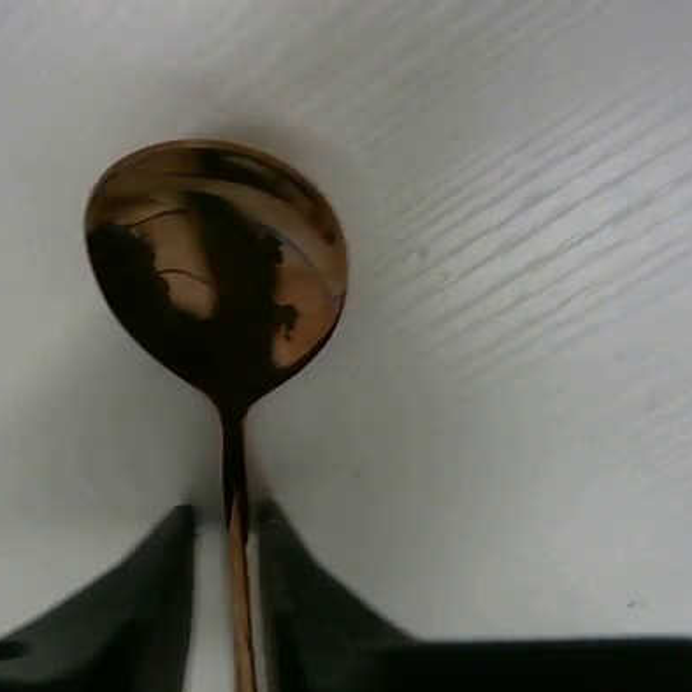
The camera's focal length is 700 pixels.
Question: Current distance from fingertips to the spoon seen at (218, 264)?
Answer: Approximately 0.057 m.

